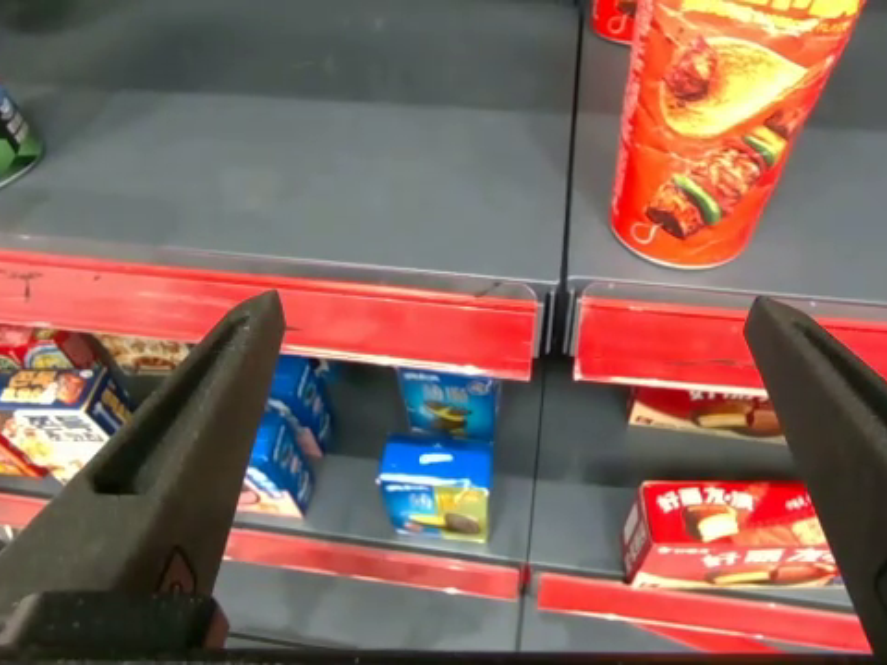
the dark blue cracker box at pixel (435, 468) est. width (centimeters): 9.1
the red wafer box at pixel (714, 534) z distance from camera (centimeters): 45.9
